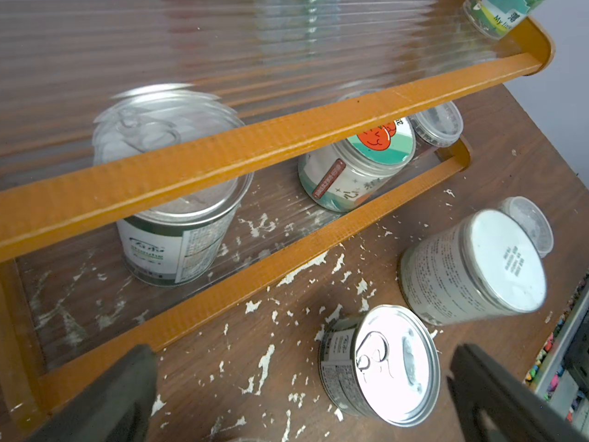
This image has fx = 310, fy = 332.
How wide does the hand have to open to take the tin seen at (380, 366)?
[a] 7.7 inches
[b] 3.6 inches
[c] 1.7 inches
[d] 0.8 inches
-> b
